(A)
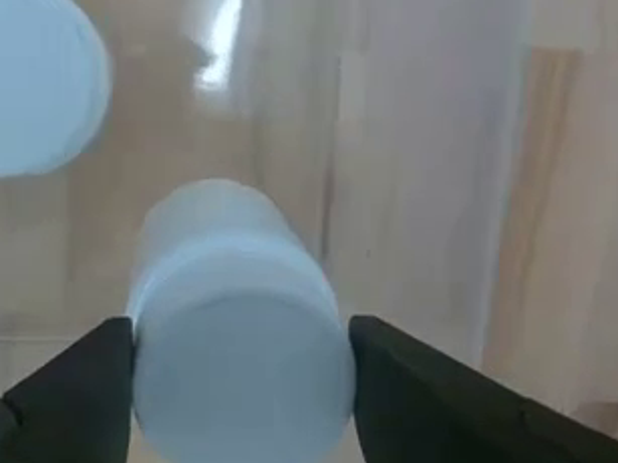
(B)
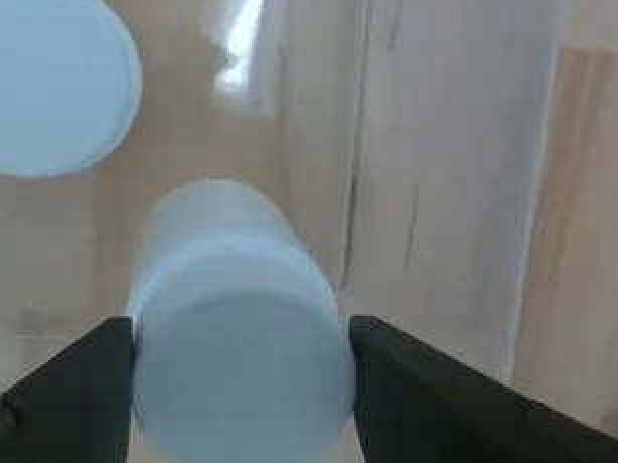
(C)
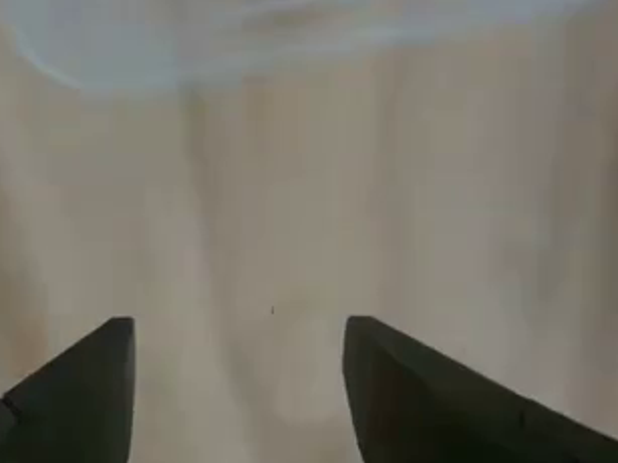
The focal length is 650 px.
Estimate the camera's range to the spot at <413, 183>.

approximately 254 millimetres

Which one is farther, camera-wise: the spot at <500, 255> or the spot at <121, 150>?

the spot at <500, 255>

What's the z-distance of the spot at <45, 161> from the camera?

approximately 227 millimetres

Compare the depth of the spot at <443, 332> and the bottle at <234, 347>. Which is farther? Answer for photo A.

the spot at <443, 332>

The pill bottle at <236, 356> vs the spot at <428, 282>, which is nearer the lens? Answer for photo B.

the pill bottle at <236, 356>

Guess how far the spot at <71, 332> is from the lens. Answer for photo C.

approximately 266 millimetres

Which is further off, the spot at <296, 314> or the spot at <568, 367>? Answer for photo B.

the spot at <568, 367>

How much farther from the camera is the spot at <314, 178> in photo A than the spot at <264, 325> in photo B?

103 millimetres

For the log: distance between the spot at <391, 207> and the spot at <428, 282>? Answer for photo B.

approximately 28 millimetres

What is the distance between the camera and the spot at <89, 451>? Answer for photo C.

approximately 71 millimetres

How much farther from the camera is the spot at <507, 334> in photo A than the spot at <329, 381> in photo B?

129 millimetres

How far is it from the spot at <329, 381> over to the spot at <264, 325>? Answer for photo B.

approximately 14 millimetres

